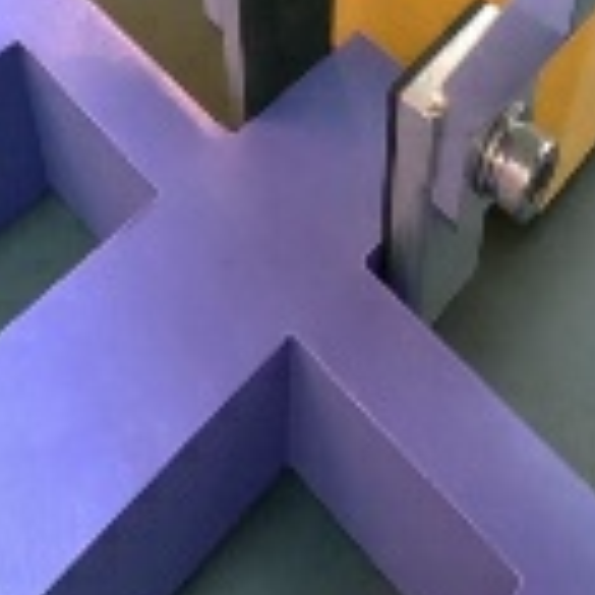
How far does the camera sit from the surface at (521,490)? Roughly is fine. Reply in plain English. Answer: About 0.12 meters from the camera.
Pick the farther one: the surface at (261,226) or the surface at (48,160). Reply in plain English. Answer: Probably the surface at (48,160).
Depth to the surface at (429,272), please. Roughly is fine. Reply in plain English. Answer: Maybe 0.14 meters.
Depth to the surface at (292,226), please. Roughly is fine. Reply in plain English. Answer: 0.14 meters from the camera.
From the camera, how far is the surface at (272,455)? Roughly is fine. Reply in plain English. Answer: It's about 0.14 meters away.
